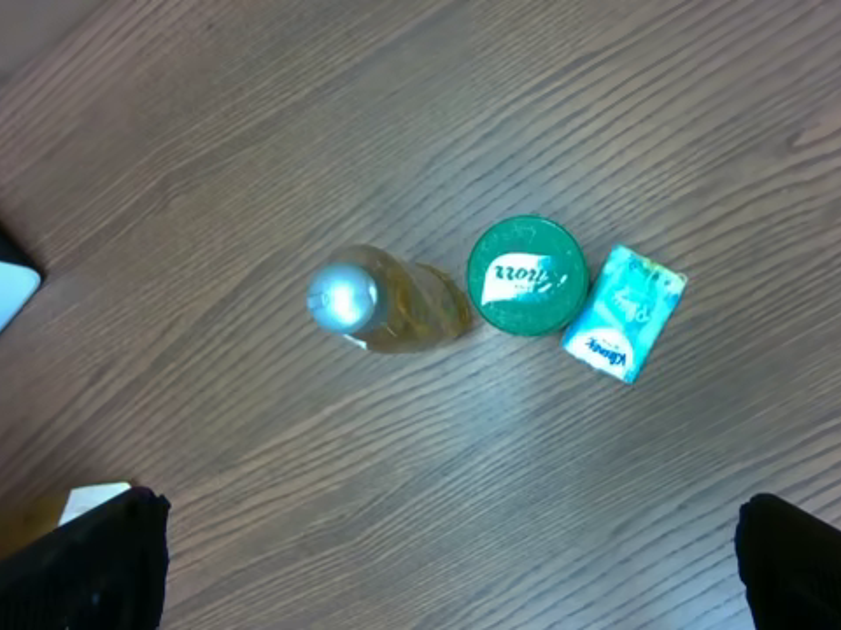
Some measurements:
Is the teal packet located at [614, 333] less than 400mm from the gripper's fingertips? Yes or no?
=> yes
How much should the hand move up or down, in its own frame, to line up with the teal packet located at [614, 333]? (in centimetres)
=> 8.4 down
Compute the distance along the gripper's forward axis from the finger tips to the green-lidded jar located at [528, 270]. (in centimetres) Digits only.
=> 20.8
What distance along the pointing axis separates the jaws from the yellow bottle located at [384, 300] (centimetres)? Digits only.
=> 14.8
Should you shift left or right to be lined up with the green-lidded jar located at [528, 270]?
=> right
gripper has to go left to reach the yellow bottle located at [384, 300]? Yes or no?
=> yes
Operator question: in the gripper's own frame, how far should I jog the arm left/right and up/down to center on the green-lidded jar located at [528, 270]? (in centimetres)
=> 3.1 right and 3.2 down
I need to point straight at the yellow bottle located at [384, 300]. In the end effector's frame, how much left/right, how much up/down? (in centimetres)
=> 3.5 left and 2.3 down
